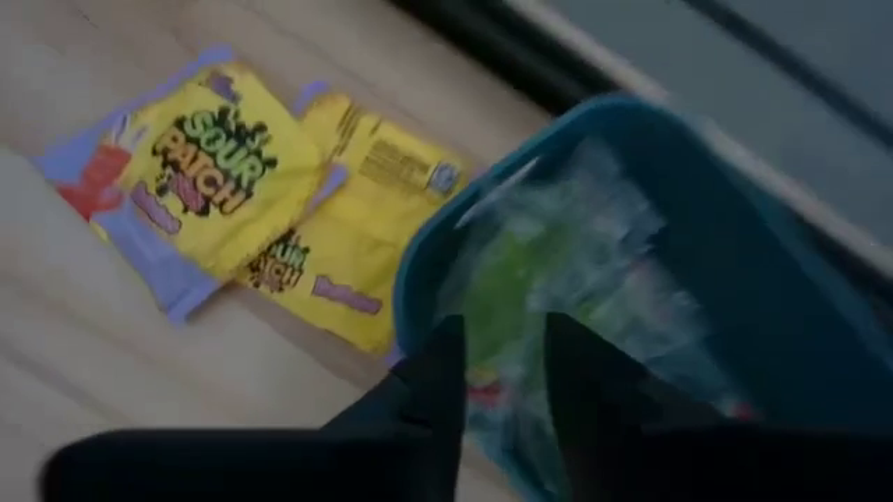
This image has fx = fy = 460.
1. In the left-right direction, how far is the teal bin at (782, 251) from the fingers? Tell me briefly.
Estimate: 85 mm to the right.
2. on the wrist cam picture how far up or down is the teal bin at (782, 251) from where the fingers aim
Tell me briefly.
Should be 10 mm up.
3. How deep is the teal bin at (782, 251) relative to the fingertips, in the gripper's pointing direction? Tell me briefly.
About 27 mm.
